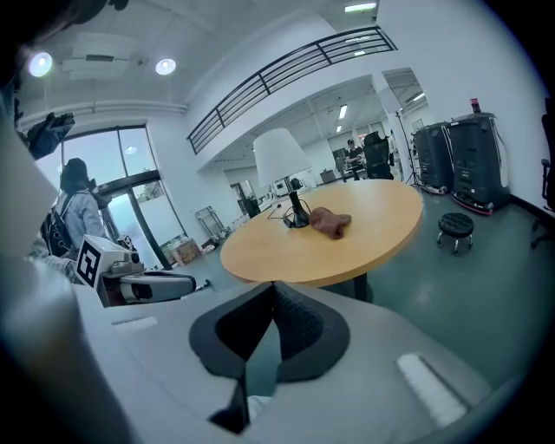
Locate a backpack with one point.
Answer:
(57, 232)

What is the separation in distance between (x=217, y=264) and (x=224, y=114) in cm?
360.9

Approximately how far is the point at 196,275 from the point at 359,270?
259.4cm

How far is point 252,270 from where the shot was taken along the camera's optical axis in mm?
331

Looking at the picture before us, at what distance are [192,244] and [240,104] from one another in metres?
3.73

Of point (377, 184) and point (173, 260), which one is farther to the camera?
point (173, 260)

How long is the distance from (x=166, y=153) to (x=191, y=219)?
6.855 feet

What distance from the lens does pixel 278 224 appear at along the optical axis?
2.031ft

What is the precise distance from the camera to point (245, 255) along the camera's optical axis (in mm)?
435

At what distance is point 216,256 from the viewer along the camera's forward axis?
2606 mm

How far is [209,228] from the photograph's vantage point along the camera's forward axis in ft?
11.87

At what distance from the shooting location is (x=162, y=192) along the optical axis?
293.9 cm

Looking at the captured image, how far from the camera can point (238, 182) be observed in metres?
5.24

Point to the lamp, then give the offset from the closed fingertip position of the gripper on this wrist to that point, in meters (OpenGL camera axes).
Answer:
[283,155], offset (0.029, 0.246, -0.273)

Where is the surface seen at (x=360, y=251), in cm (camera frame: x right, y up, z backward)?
(17.5, -7.0, -23.9)

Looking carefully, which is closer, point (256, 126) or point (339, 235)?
point (339, 235)

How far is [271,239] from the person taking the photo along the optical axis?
47.8 cm

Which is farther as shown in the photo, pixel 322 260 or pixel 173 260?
pixel 173 260

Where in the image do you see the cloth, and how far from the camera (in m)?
(329, 220), 0.356 m

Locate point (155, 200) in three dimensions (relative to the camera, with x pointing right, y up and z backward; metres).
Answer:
(-3.232, 0.470, -2.758)
